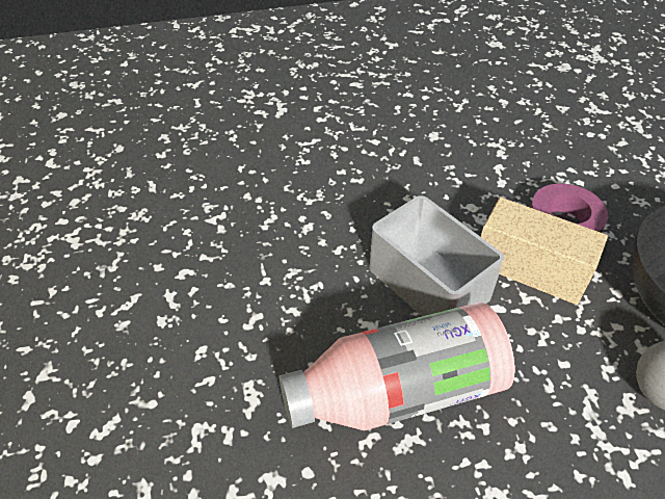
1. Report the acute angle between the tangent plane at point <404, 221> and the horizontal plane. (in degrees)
90°
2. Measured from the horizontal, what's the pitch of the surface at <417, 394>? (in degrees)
61°
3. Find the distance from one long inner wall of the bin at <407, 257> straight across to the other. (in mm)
46 mm
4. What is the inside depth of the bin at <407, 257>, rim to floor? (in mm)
40 mm
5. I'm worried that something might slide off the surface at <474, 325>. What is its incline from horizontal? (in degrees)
2°
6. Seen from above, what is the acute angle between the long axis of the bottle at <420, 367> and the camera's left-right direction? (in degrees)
17°
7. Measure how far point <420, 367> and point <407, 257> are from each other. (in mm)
87 mm
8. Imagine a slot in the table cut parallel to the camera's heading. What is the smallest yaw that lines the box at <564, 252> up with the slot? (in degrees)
61°
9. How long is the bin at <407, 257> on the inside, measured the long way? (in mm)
73 mm
